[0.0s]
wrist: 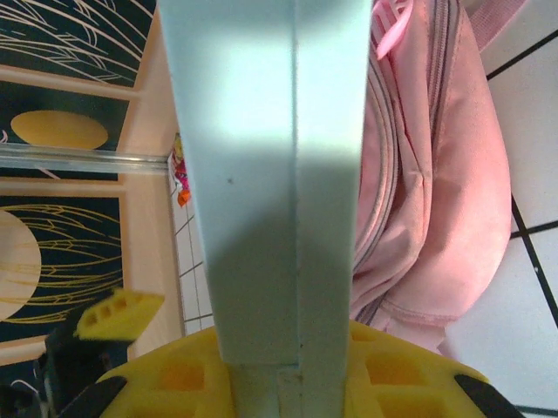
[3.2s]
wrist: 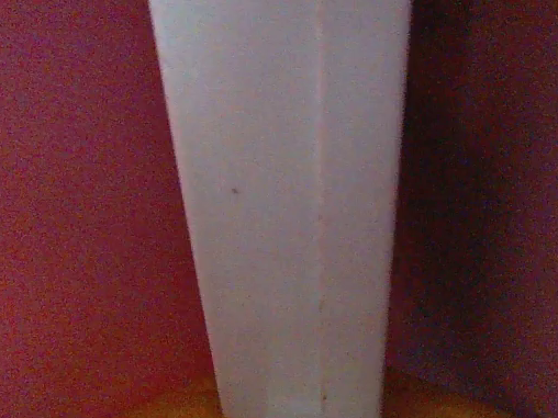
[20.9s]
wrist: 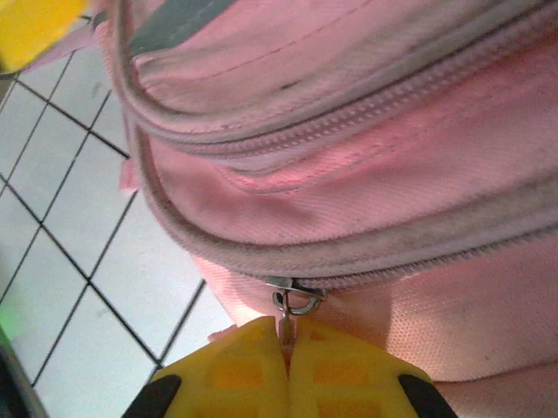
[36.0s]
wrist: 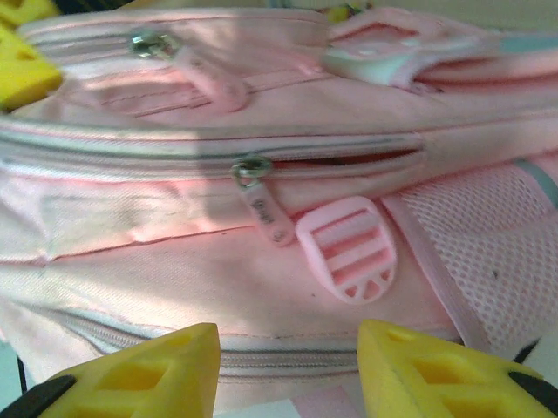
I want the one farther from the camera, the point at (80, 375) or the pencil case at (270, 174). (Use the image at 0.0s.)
point at (80, 375)

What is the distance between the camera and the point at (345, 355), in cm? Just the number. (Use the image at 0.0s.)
6.6

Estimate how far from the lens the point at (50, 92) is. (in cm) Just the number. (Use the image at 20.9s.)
37.3

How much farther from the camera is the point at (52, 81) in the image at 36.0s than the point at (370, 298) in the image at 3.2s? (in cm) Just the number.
9.2

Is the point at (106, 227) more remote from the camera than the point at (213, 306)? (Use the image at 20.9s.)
Yes

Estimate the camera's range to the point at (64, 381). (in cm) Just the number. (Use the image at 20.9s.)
25.8

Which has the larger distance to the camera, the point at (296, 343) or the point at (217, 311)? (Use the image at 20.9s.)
point at (217, 311)

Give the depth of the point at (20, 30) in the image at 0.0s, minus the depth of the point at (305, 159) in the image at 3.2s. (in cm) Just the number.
45.4

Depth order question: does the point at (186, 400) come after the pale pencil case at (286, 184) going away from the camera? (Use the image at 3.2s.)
Yes

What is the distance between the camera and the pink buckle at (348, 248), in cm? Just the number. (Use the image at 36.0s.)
13.2

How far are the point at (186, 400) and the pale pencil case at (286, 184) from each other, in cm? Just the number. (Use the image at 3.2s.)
4.7

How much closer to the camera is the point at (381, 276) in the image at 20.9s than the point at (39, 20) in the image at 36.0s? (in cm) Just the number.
4.6

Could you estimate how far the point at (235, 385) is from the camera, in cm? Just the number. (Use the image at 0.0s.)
7.1

